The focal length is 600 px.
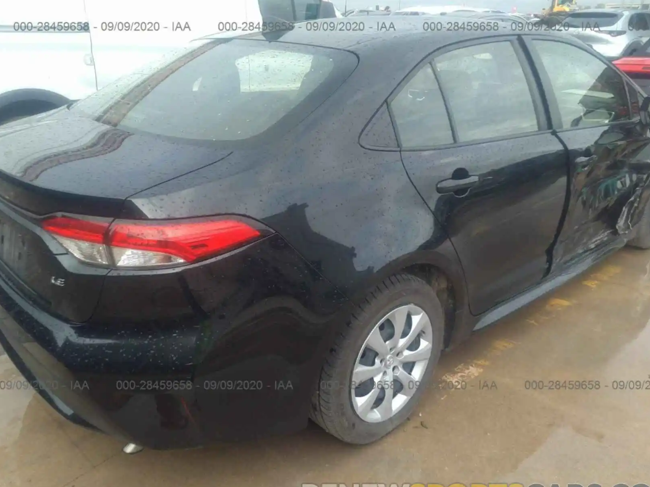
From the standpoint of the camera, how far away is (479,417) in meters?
2.65

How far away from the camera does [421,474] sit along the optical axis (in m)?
2.33

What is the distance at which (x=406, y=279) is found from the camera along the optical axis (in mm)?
2278

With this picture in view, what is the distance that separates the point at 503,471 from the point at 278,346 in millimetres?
1090

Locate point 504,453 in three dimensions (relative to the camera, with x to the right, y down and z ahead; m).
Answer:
(0.73, 0.85, 2.45)

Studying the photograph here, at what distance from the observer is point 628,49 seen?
12331mm

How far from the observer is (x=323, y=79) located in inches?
88.1

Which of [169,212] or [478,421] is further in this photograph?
[478,421]

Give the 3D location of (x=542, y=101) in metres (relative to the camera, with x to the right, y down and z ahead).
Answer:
(1.06, -0.69, 2.93)

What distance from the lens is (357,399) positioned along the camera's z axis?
230cm

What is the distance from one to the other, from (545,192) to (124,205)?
201 cm

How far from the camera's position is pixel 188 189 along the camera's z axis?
1.76m

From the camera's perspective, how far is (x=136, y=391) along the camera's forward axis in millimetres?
1811

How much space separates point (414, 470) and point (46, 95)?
12.7 feet

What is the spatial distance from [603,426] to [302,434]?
4.30 feet

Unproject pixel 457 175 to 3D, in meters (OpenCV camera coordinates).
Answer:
(0.53, -0.27, 2.40)

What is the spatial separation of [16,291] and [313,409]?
113 centimetres

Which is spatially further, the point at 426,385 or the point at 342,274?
the point at 426,385

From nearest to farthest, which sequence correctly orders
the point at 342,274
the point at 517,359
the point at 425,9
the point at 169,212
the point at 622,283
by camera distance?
the point at 169,212
the point at 342,274
the point at 517,359
the point at 622,283
the point at 425,9

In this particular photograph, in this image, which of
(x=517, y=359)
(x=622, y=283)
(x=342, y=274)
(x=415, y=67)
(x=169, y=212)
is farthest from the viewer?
(x=622, y=283)

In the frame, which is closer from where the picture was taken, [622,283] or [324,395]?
[324,395]

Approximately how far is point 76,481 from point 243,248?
1.18 metres

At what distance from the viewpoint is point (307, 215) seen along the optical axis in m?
1.94
